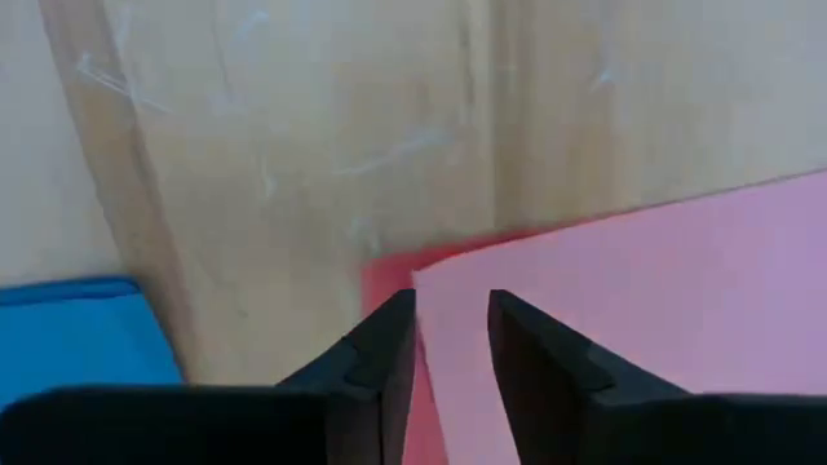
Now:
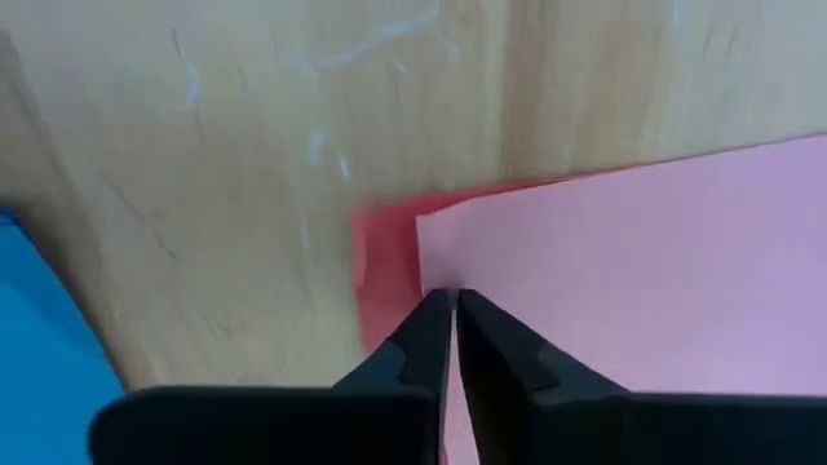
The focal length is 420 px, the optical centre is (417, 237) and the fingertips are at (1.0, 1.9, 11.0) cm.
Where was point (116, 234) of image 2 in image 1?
[206, 299]
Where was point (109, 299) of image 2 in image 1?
[196, 351]
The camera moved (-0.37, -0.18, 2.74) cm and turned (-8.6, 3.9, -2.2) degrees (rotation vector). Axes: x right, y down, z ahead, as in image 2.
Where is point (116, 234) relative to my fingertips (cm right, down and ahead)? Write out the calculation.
Match in image 1: (206, 299)
Lens distortion: small
With the camera's turn undone = (206, 299) rotated by (8.6, -3.9, 2.2) degrees = (170, 228)
Shift in x = 170 - 116 = 54 px
Pixels from centre = 170 - 417 = -247 px
Depth = (focal length * move right - pixels from centre * move ahead) / shift = (420 * (-0.37) - (-247) * 2.74) / 54 = (-155.4 - (-676.78)) / 54 = 521.38 / 54 = 9.7 cm
Right of the camera = (x - centre x) * depth / focal length = (116 - 417) * 9.7 / 420 = -7.0 cm
Down from the camera = (y - centre y) * depth / focal length = (234 - 237) * 9.7 / 420 = -0.1 cm
From the fingertips = (right, down, depth) - fingertips = (-7.0, -0.1, 9.7) - (1.0, 1.9, 11.0) = (-8.0, -2.0, -1.3) cm
Between the fingers? no
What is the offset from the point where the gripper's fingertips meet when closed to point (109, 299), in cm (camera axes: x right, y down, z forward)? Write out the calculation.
Match in image 1: (196, 351)
Lens distortion: small
With the camera's turn undone = (196, 351) rotated by (8.6, -3.9, 2.2) degrees = (162, 279)
Shift in x = 162 - 109 = 53 px
Pixels from centre = 162 - 417 = -255 px
Depth = (focal length * move right - pixels from centre * move ahead) / shift = (420 * (-0.37) - (-255) * 2.74) / 53 = (-155.4 - (-698.7)) / 53 = 543.3 / 53 = 10.3 cm
Right of the camera = (x - centre x) * depth / focal length = (109 - 417) * 10.3 / 420 = -7.6 cm
Down from the camera = (y - centre y) * depth / focal length = (299 - 237) * 10.3 / 420 = 1.5 cm
From the fingertips = (right, down, depth) - fingertips = (-7.6, 1.5, 10.3) - (1.0, 1.9, 11.0) = (-8.6, -0.4, -0.7) cm
Between the fingers? no
